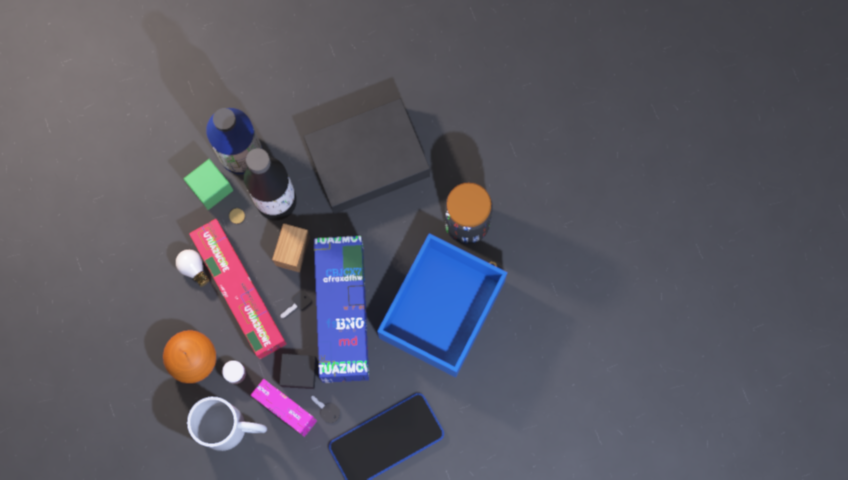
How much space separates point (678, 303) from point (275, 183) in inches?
23.91

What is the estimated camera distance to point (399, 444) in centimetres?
204.3

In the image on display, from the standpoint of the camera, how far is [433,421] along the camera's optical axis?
204.9 cm

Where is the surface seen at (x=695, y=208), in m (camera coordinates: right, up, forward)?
(0.398, 0.046, 2.119)

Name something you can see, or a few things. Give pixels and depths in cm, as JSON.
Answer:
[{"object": "block", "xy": [291, 248], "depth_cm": 206.4}, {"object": "mug", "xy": [219, 424], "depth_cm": 205.5}]

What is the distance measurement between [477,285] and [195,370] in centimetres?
42.0

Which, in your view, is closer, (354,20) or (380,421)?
(380,421)

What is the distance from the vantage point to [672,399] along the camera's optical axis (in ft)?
6.762

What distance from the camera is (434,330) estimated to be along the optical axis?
2.081m

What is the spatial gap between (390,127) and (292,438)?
469 mm

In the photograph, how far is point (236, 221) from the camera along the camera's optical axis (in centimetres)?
211.8

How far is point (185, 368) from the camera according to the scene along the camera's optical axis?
2.012 m

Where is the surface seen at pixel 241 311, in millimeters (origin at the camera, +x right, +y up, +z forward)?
(-259, -102, 2053)

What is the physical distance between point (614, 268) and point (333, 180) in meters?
0.427

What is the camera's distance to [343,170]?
2.086 m

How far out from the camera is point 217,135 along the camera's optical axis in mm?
1995
